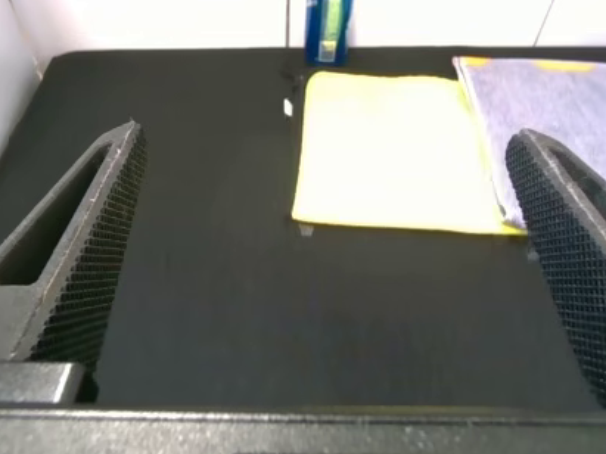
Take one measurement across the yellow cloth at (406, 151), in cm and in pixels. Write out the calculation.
True span ≈ 22.8 cm
Edges: (302, 145), (486, 157)
Apparent span = sqrt((486 - 302)^2 + (157 - 145)^2) = 184 px
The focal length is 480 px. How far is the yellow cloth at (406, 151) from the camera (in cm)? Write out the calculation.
Depth = focal length * true span / apparent span = 480 * 22.8 / 184 = 59.5 cm
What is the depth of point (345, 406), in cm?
36.9
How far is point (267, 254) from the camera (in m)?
0.48
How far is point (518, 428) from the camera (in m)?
0.05
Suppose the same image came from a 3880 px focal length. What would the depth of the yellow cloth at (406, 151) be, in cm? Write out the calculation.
Depth = focal length * true span / apparent span = 3880 * 22.8 / 184 = 480.8 cm
